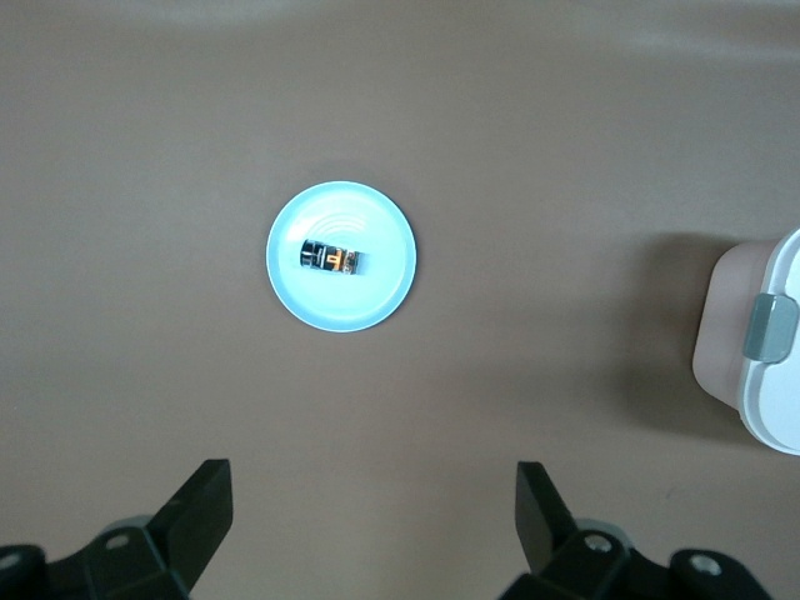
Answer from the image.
Prompt: Edge to edge, how wide is the plate located at (x=345, y=303)? (Unit: inches) Answer in JSON.
Response: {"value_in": 7.4}

Prompt: Along the viewing direction, how far away is the switch located at (x=333, y=259)? (Unit: inches) Answer in JSON.
Response: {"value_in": 23.3}

